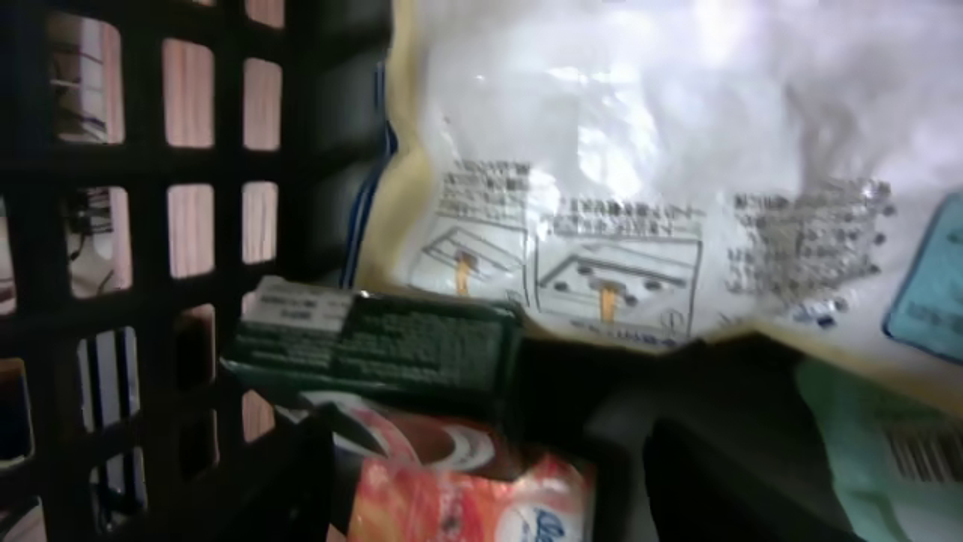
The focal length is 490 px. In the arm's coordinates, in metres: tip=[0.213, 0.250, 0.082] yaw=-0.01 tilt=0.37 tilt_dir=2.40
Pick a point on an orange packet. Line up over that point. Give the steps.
Orange packet: at (437, 505)
Where the gripper would land: (489, 427)
Error right in the image ≈ -0.026 m
Error up in the image ≈ -0.050 m
Image right, in the arm's axes = (cos(yaw), sin(yaw)) = (cos(-0.01), sin(-0.01)) = (1.000, -0.010)
Image up, in the arm's axes = (-sin(yaw), cos(yaw)) = (0.010, 1.000)
Move = error right × image right + error up × image up = -0.026 × (1.000, -0.010) + (-0.050) × (0.010, 1.000) = (-0.026, -0.050) m
Target = tip + move = (0.213, 0.250) + (-0.026, -0.050) = (0.187, 0.200) m
Distance to move = √((-0.026)² + (-0.050)²) = 0.056 m
Already lined up (within 0.02 m)? 0.056 ≥ 0.02, so no
